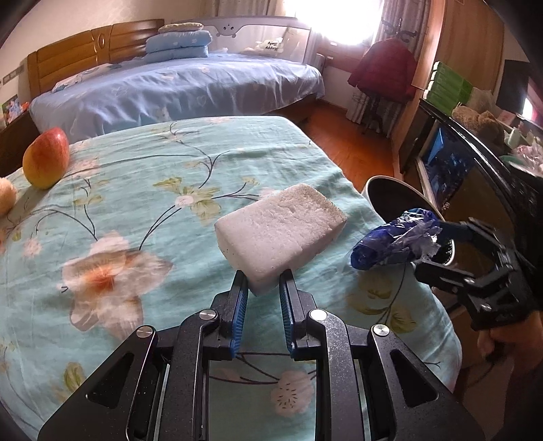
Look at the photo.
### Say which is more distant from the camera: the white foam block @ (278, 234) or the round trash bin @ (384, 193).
round trash bin

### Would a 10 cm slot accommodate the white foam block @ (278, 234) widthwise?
yes

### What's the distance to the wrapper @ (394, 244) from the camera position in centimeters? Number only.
14.1

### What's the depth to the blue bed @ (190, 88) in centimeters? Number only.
46.7

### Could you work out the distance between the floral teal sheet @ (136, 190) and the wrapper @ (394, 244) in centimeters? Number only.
25.6

